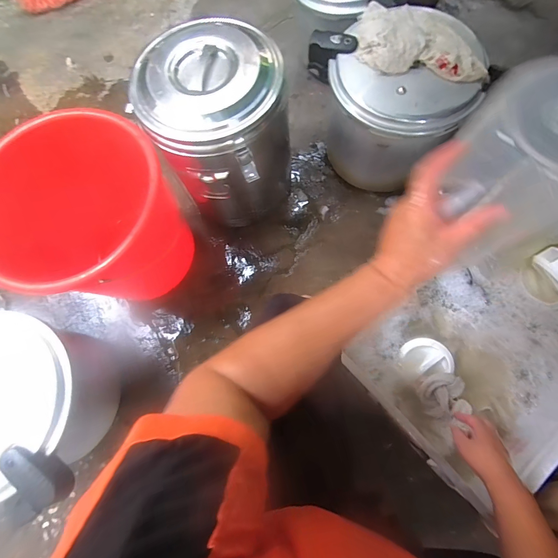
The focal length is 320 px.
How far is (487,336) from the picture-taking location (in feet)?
2.506

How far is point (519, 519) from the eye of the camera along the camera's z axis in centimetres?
40.5

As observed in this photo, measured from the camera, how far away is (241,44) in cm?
63.4

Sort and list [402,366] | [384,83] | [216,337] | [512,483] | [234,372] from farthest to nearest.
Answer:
1. [216,337]
2. [402,366]
3. [384,83]
4. [512,483]
5. [234,372]

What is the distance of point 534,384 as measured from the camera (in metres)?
0.733

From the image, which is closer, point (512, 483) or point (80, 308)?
point (512, 483)

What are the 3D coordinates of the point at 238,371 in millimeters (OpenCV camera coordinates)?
(-38, 87, 297)

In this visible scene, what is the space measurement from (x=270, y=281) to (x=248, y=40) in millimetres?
558

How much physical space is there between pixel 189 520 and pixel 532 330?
89.8 centimetres

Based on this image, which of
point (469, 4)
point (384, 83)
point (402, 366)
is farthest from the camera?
point (469, 4)

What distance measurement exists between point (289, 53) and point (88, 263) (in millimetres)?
1010

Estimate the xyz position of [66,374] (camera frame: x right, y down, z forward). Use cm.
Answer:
(-40.9, 18.4, 60.6)

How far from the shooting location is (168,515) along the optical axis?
15.4cm

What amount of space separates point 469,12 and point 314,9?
69.5 cm

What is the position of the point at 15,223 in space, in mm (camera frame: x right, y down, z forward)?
(-574, -121, 686)

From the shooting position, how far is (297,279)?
899 millimetres

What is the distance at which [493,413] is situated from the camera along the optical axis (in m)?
0.719

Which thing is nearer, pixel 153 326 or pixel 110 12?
pixel 153 326

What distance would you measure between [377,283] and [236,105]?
1.617 ft

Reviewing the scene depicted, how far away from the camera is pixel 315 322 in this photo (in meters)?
0.314

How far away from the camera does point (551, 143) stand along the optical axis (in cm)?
24.6

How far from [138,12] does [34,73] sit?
45.3 centimetres

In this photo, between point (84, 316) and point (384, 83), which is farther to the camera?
point (84, 316)
